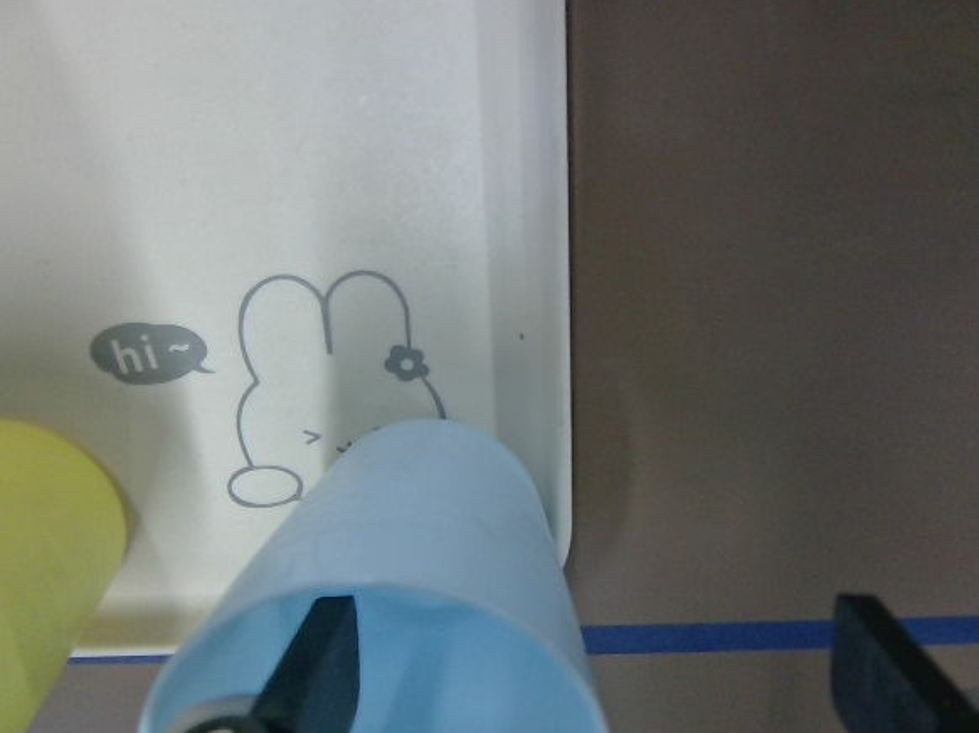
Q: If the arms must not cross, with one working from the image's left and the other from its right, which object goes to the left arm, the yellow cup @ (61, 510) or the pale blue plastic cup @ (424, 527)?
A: the yellow cup
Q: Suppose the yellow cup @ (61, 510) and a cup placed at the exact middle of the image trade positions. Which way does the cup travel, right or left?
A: left
